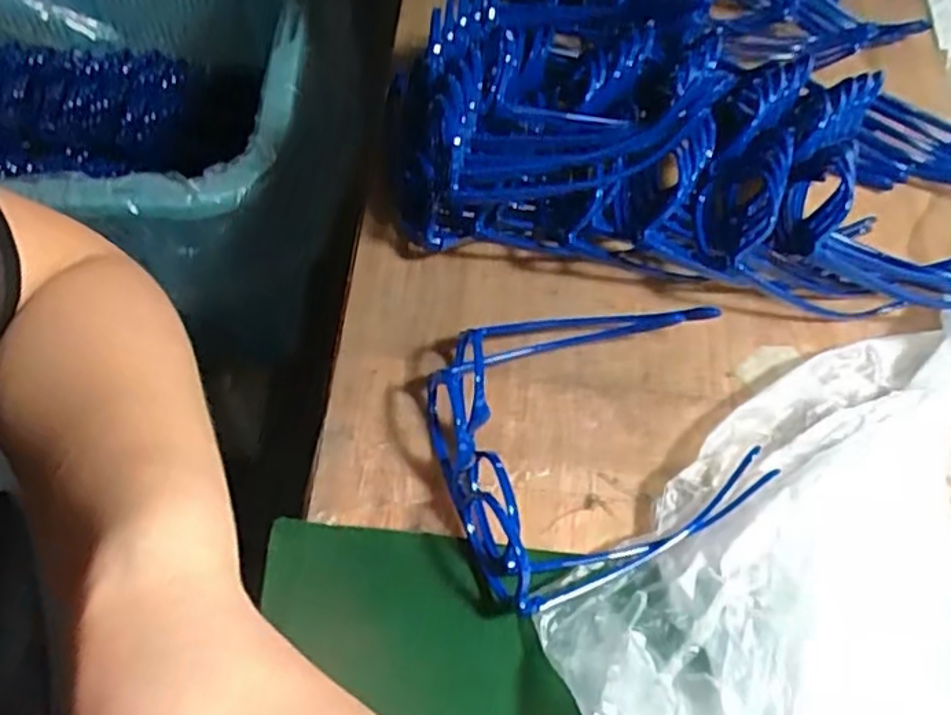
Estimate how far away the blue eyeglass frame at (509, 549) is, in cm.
37.0
